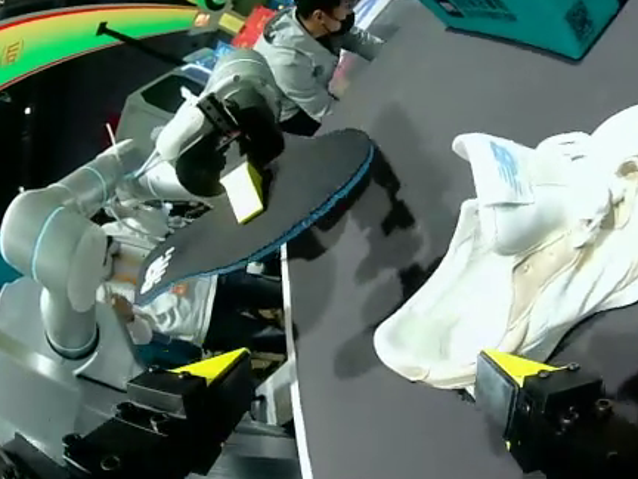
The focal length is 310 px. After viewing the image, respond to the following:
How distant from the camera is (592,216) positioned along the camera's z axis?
120 mm

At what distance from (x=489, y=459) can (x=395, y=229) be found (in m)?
0.310

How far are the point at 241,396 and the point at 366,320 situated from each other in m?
0.319

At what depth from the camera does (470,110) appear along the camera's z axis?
1.212ft

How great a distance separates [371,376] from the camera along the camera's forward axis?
13.87 inches

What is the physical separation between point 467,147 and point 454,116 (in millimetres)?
327

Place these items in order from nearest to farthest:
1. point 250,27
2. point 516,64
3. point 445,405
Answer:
point 445,405
point 516,64
point 250,27

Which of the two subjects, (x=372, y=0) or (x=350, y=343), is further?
(x=372, y=0)

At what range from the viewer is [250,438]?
662 millimetres

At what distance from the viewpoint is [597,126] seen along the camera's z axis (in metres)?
0.196

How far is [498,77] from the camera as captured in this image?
33.8 centimetres

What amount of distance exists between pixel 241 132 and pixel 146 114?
5209 mm

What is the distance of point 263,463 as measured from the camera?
577 mm

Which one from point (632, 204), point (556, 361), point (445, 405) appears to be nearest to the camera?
point (632, 204)

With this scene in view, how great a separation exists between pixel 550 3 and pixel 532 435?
0.369 metres

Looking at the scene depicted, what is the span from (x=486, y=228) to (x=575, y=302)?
0.090m

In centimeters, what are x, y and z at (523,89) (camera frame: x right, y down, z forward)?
(24.4, -18.9, 29.3)

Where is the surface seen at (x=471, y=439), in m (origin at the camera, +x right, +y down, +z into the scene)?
(0.127, 0.178, 0.209)

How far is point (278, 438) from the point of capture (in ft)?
2.315

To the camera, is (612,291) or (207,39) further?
(207,39)

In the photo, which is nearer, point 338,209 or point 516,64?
point 516,64

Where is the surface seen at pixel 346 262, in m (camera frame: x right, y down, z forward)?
(0.043, 0.036, 0.498)

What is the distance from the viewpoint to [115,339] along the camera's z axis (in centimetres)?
53.1
